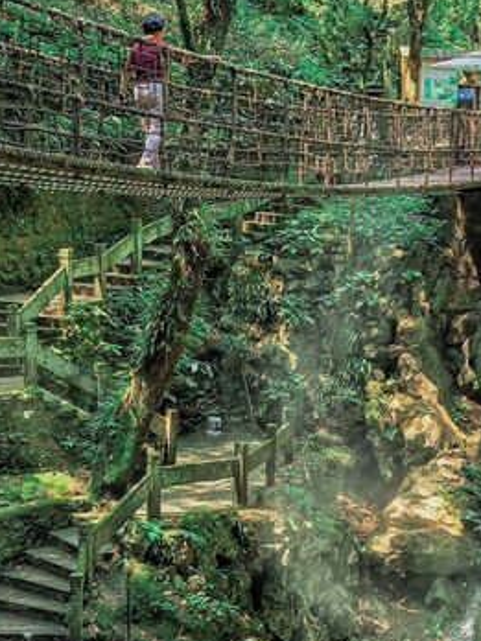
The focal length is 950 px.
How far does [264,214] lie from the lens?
16922mm

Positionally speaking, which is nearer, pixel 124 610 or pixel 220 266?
pixel 124 610

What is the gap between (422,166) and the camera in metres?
16.9

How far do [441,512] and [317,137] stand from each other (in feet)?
19.3

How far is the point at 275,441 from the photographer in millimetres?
13306

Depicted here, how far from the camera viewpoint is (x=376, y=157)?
15898mm

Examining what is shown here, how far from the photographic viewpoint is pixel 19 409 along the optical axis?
12531 millimetres

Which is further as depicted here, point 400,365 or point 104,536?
point 400,365

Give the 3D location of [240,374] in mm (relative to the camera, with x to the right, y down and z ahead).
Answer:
(6, 912, 15636)

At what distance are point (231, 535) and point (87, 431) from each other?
8.52 feet

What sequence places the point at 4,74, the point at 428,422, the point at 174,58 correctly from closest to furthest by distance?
1. the point at 4,74
2. the point at 174,58
3. the point at 428,422

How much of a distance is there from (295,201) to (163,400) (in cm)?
485

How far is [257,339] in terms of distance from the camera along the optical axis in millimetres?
15815

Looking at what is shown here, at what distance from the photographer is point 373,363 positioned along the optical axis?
51.4 ft

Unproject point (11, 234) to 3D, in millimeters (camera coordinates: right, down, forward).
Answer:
(-3738, -1375, 15883)

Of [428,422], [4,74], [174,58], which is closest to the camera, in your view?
[4,74]

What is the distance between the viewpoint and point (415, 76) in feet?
65.0

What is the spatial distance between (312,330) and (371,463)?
2.45 meters

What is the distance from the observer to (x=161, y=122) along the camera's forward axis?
10863 millimetres

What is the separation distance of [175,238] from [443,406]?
20.2 ft

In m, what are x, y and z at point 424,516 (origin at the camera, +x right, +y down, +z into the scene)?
(2.79, 2.98, 14.19)

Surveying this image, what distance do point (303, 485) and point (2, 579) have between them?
4.62 metres
